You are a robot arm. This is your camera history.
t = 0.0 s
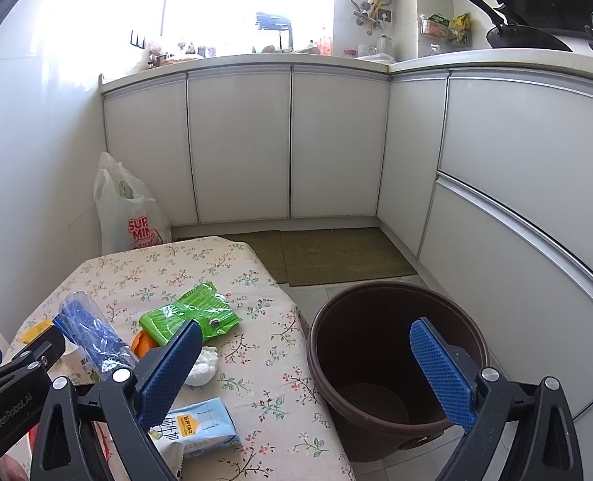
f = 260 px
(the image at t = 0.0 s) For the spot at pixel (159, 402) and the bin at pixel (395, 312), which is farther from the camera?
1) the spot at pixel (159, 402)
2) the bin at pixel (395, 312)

2

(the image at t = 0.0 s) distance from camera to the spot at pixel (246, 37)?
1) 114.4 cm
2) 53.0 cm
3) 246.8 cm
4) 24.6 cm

1

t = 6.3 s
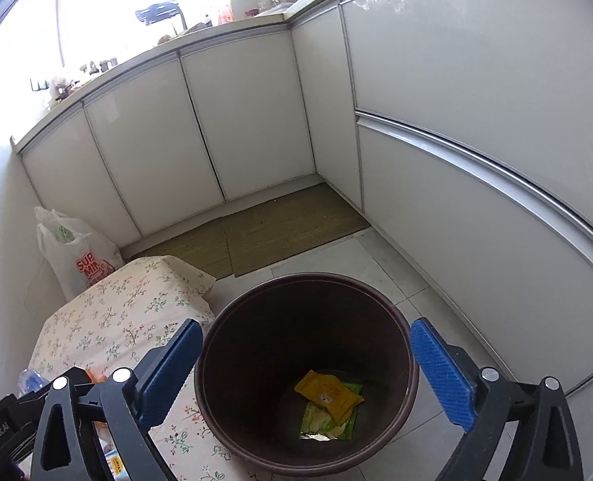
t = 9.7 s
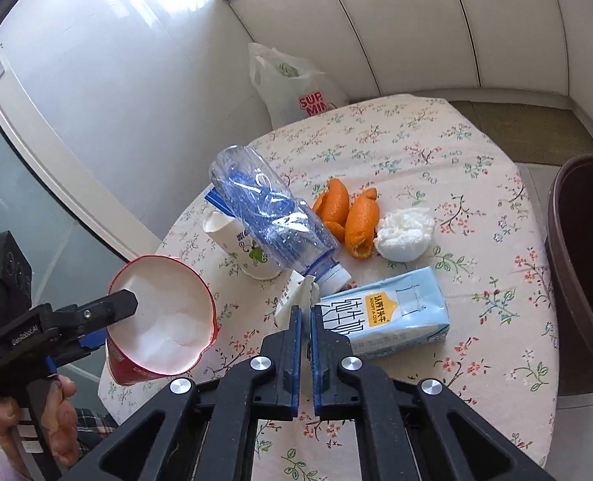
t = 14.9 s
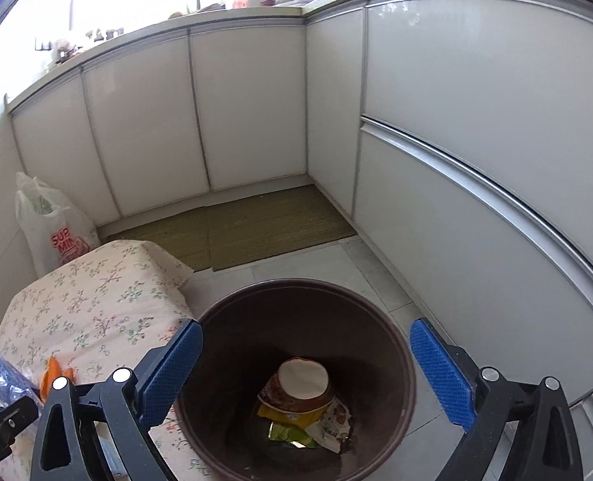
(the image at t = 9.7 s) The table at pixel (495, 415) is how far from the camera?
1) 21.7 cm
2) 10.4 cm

2

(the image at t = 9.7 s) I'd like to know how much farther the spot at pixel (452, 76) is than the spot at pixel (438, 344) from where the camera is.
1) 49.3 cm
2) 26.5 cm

1

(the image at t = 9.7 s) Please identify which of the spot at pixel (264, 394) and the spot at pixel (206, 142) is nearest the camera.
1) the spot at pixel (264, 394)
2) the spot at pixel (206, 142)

1

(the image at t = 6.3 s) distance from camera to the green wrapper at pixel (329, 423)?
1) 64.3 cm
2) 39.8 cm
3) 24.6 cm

2

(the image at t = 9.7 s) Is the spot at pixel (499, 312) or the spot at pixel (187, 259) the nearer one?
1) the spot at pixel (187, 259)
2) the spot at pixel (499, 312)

2

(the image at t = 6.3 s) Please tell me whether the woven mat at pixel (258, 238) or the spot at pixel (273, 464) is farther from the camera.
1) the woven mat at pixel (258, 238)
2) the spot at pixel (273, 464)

1

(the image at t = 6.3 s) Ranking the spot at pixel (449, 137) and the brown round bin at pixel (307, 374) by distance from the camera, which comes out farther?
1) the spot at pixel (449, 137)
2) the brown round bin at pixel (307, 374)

2

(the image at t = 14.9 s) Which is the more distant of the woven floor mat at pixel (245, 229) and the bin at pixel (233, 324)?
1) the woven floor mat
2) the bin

1

